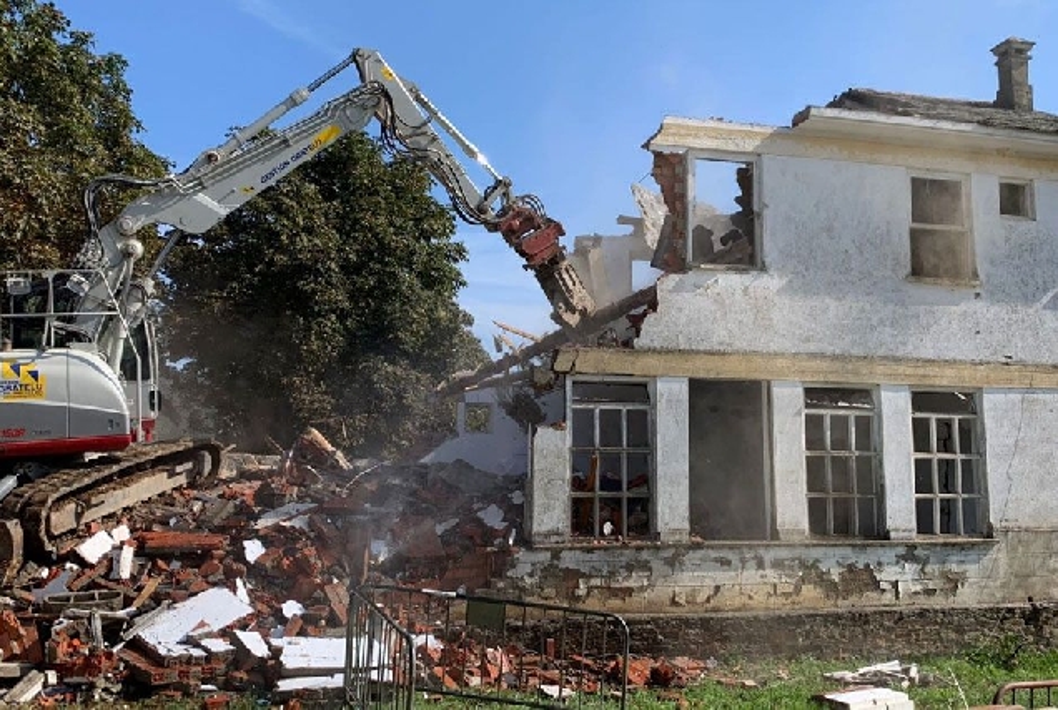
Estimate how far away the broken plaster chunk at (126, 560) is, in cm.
1022.7
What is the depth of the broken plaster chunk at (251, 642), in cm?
871.9
